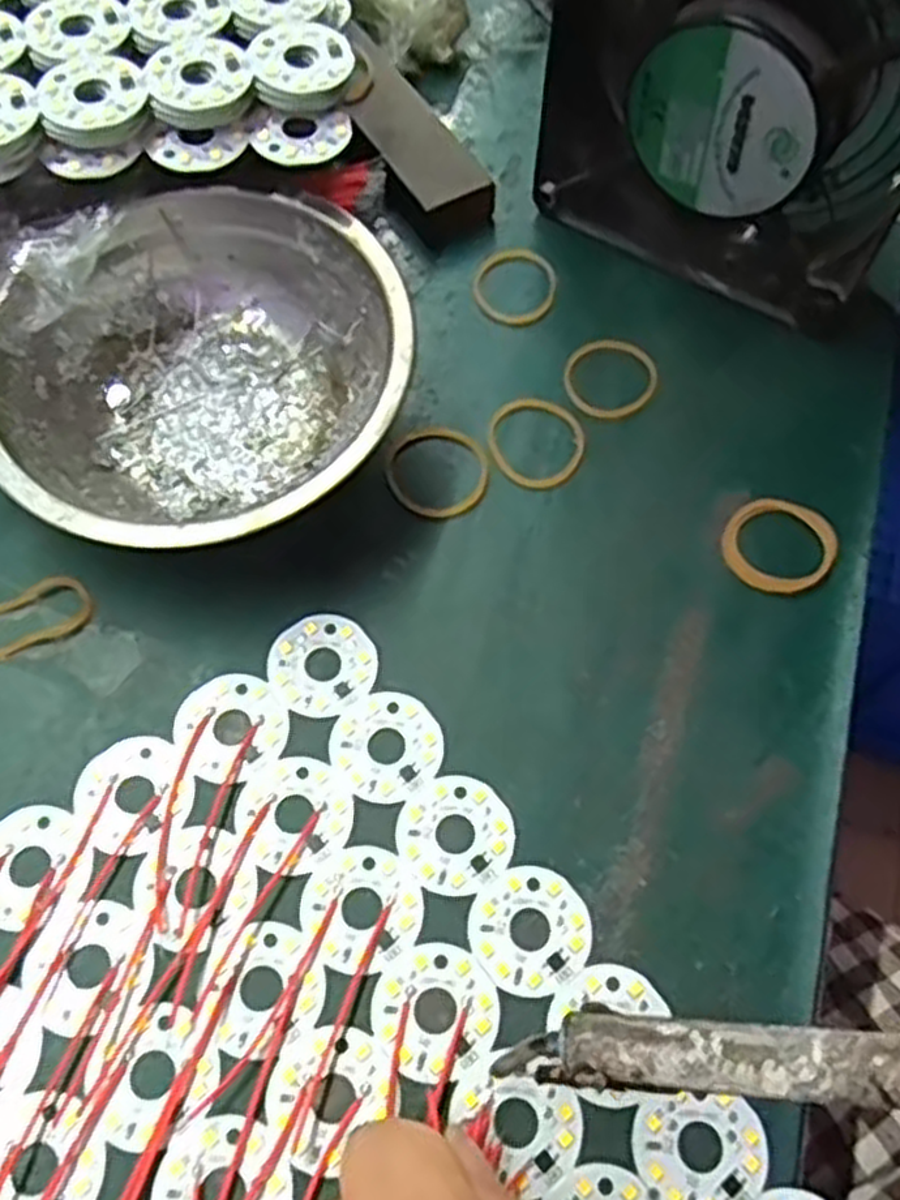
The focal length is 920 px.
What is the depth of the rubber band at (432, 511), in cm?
29.6
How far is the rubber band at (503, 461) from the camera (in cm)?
30.2
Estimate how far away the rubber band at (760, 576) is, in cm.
28.9
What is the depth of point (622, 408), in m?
0.313
